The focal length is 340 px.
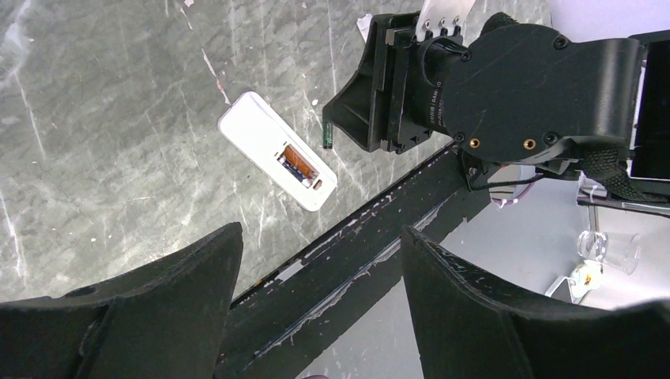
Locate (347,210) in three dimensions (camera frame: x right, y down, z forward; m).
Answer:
(0.015, 0.022, 0.399)

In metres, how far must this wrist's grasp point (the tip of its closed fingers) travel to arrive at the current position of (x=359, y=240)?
0.271

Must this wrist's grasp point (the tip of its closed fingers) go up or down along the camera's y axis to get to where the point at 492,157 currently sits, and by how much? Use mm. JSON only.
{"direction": "up", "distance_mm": 32}

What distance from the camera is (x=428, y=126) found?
0.249 m

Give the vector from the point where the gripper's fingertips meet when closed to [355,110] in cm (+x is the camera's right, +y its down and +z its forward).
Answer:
(2.4, -8.5, 13.8)

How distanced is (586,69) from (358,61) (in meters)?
0.286

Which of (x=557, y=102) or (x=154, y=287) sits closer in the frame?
(x=154, y=287)

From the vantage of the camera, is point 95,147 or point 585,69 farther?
point 95,147

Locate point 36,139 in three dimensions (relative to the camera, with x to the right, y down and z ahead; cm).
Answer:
(-21.1, -3.7, 24.0)

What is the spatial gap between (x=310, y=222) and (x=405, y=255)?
0.244m

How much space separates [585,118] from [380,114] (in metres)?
0.151

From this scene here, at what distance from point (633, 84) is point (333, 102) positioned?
0.706ft

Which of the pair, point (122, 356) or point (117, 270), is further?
point (117, 270)

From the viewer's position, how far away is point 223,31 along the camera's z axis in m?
0.300

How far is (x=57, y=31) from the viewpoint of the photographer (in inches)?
9.40

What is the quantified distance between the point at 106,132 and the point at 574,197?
843mm

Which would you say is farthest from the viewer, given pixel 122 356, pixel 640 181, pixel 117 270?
pixel 117 270

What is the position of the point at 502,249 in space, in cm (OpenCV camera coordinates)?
(29.4, 10.0, 59.1)

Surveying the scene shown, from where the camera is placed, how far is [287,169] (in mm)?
330

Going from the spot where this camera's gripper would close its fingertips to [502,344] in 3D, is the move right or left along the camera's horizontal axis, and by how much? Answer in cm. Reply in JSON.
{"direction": "right", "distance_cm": 3.6}

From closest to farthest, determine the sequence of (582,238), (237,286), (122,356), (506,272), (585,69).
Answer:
(122,356)
(585,69)
(237,286)
(506,272)
(582,238)

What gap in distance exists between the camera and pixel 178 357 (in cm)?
8.9

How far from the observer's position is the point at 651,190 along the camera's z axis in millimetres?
170

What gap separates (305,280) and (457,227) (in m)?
0.260

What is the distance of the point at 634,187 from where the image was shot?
6.88 inches

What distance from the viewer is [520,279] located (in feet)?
2.102

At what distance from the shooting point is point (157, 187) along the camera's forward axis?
286 millimetres
